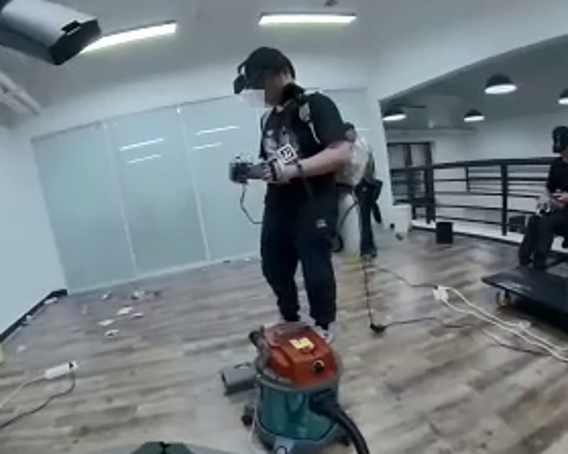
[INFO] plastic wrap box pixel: Plastic wrap box not found
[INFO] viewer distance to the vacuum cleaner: 0.9 m
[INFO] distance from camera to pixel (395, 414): 1.2 m
